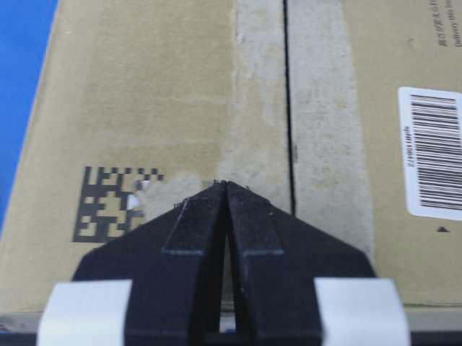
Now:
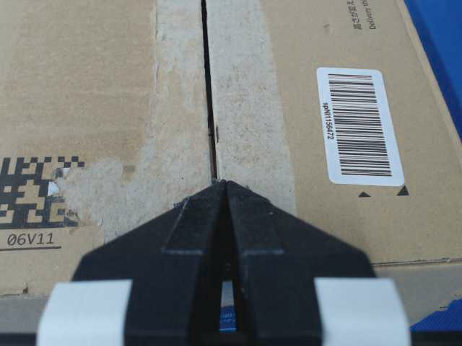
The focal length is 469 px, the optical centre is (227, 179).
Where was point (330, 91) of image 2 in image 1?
[412, 114]
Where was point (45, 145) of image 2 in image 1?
[125, 155]
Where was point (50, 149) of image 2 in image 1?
[130, 159]
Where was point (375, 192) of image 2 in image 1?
[454, 228]
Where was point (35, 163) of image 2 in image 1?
[116, 174]
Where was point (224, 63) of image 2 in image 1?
[305, 74]
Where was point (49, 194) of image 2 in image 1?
[129, 208]
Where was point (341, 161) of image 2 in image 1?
[421, 191]
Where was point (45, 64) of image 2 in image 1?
[124, 66]
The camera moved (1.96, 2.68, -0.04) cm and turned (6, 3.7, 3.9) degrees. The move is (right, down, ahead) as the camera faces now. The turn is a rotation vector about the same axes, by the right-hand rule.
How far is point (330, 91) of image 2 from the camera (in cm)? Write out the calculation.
Match in image 1: (412, 114)
Lens distortion: small
Corrected for the turn = (412, 114) rotated by (-6, -3.7, -3.9) degrees = (373, 153)
Shift in y = 153 - 91 = 62 px
Pixels from centre = 153 - 179 = -26 px
Depth = (focal length * move down - pixels from centre * move ahead) / shift = (469 * 2.68 - (-26) * (-0.04)) / 62 = (1256.92 - 1.04) / 62 = 1255.88 / 62 = 20.3 cm
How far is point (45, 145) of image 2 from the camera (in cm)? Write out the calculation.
Match in image 1: (125, 155)
Lens distortion: small
Corrected for the turn = (125, 155) rotated by (-6, -3.7, -3.9) degrees = (93, 212)
Shift in y = 212 - 145 = 67 px
Pixels from centre = 212 - 179 = 33 px
Depth = (focal length * move down - pixels from centre * move ahead) / shift = (469 * 2.68 - 33 * (-0.04)) / 67 = (1256.92 - (-1.32)) / 67 = 1258.24 / 67 = 18.8 cm
